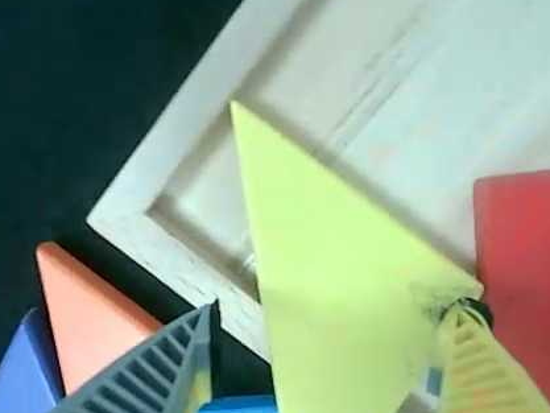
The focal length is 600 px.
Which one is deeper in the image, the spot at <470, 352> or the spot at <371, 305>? spot at <371, 305>
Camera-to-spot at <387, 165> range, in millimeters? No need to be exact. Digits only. 128
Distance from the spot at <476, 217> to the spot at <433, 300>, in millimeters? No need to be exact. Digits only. 20
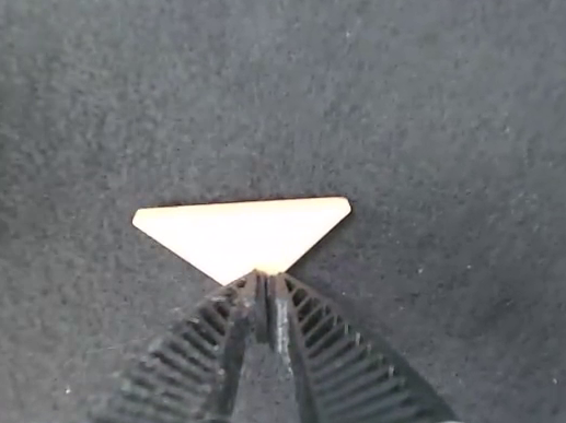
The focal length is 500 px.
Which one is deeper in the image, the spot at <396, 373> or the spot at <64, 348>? spot at <64, 348>
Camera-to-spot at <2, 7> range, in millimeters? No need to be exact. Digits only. 103
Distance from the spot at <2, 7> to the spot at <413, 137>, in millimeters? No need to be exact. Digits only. 89
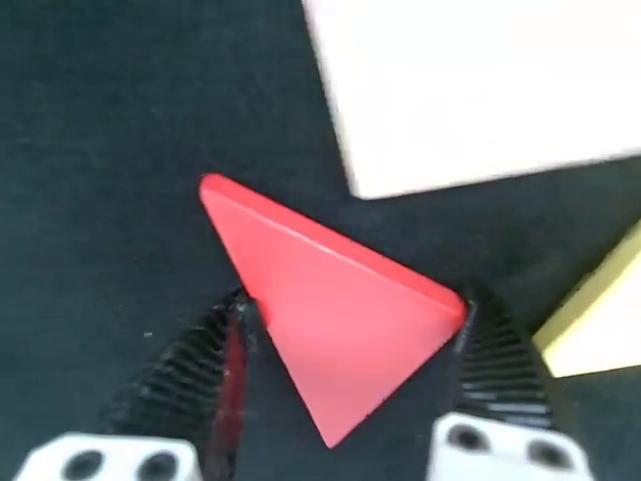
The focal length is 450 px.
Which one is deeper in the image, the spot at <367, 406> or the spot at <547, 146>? spot at <367, 406>
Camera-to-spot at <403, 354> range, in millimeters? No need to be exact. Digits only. 127
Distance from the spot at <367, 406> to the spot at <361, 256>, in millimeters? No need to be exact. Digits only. 55
